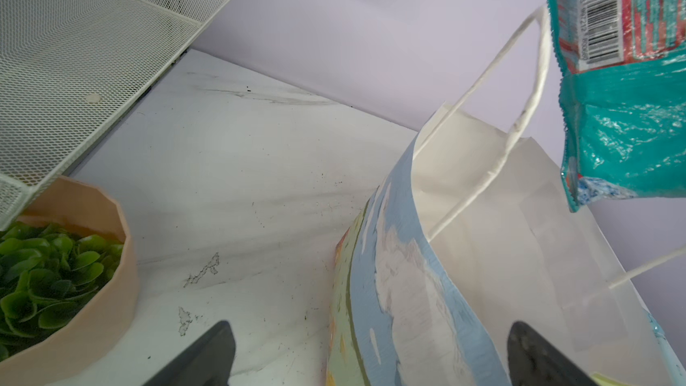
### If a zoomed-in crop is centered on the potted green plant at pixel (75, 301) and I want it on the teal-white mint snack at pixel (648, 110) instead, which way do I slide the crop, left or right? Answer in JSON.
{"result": "right"}

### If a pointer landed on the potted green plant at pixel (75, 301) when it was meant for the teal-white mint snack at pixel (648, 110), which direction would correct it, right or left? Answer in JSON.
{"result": "right"}

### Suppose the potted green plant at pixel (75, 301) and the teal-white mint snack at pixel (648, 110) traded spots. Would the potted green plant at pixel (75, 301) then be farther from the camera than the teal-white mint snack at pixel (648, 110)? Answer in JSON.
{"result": "no"}

